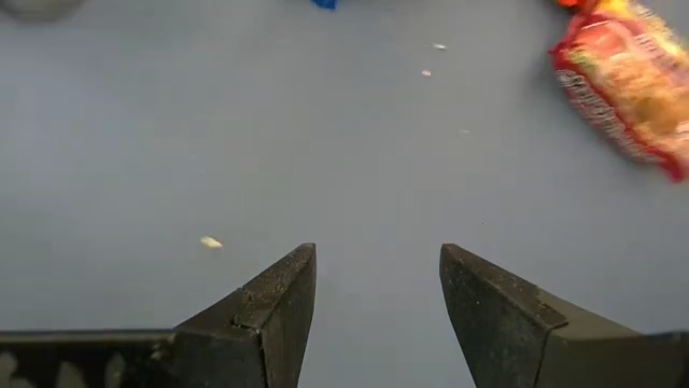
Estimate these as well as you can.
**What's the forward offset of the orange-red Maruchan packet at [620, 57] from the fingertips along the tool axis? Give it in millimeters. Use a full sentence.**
Moving straight along its axis, the tool tip reaches the level of the orange-red Maruchan packet at [620, 57] after 166mm.

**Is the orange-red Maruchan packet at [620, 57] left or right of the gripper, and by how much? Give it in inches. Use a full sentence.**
Measured left/right from the fingertips, the orange-red Maruchan packet at [620, 57] sits 7.1in to the right.

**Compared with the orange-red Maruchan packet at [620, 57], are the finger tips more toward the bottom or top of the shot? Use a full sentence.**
The finger tips are nearer the bottom of the shot than the orange-red Maruchan packet at [620, 57].

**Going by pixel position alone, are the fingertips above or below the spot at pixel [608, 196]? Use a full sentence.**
The fingertips appear below the spot at pixel [608, 196] in the frame.

